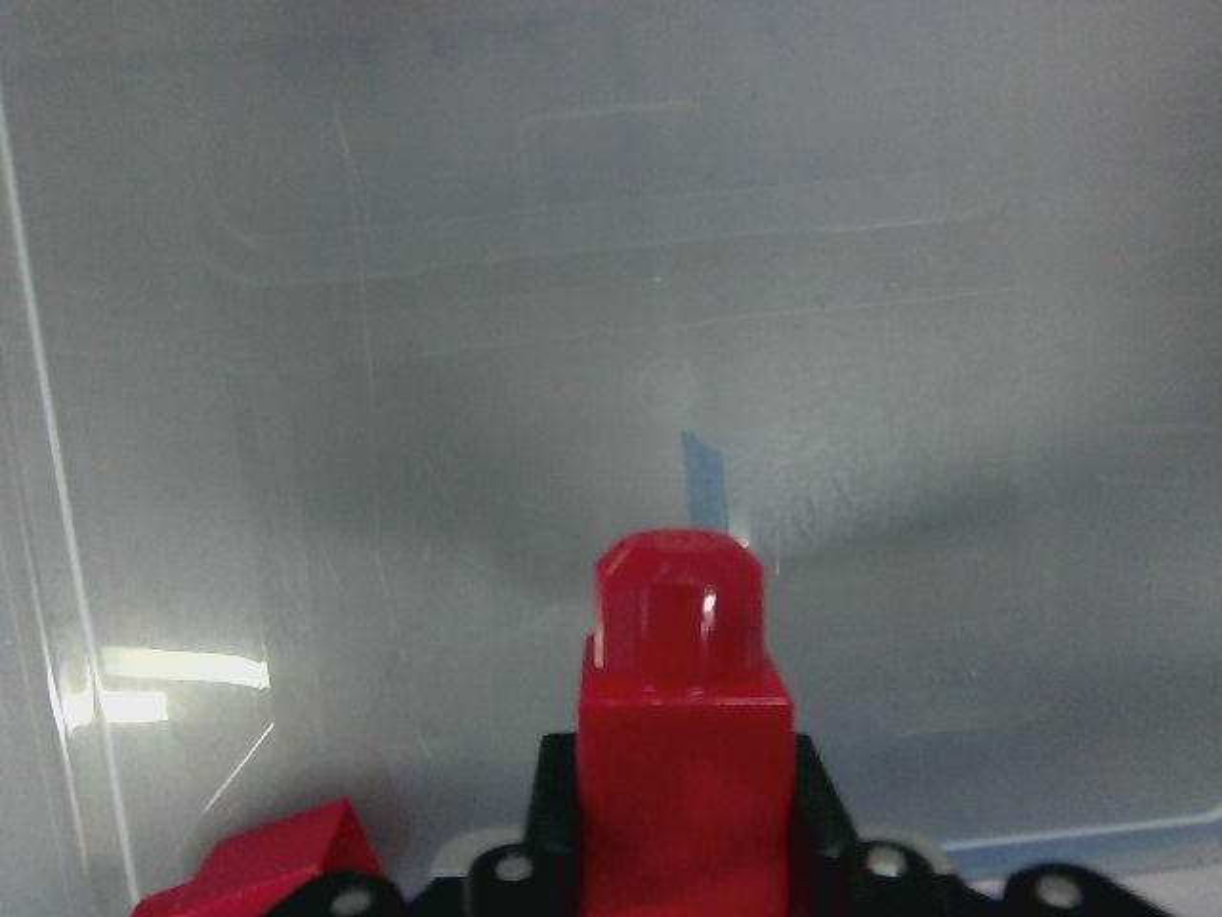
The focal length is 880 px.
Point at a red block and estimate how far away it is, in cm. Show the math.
Pixel: (684, 717)
Edge pixels: (579, 724), (791, 724)
Apparent size = 791 - 579 = 212 px
Real size ≈ 3.1 cm
Distance from the camera = focal length × real size / apparent size = 880 × 3.1 / 212 = 12.9 cm
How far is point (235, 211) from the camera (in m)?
0.208
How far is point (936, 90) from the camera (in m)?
0.211
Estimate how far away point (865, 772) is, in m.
0.237
